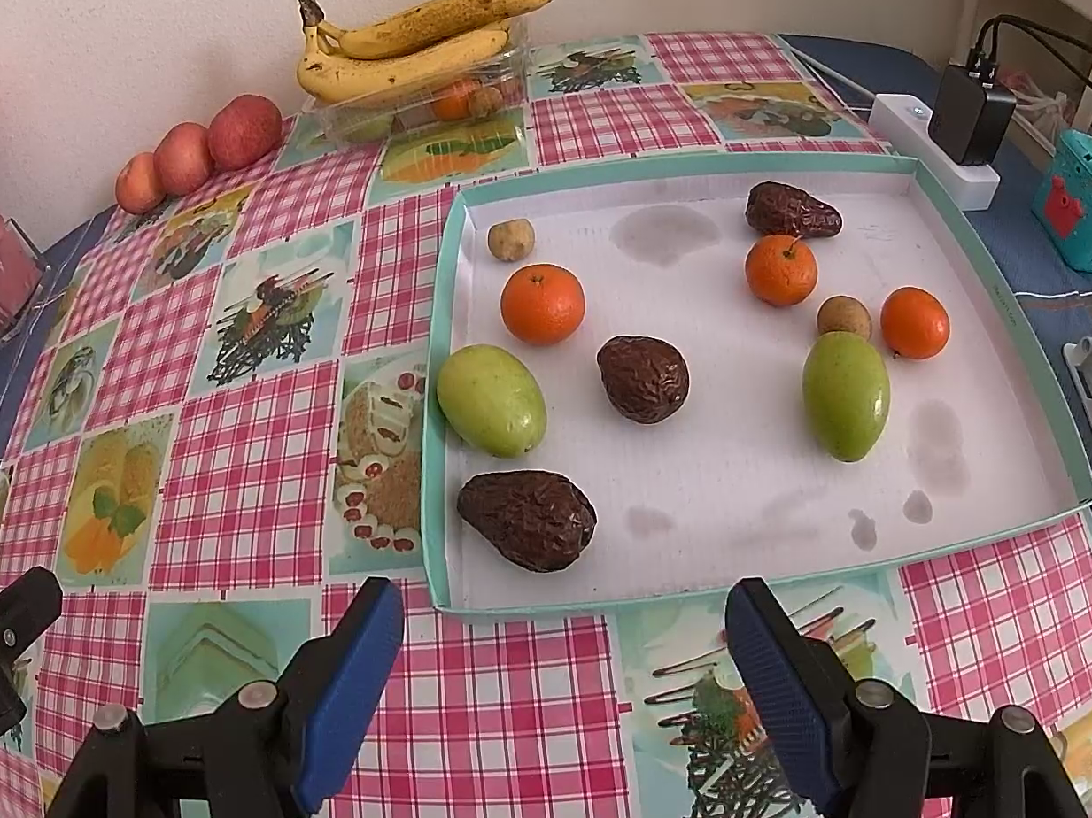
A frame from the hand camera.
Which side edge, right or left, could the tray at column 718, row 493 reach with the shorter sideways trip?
right
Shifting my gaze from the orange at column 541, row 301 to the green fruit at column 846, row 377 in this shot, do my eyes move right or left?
right
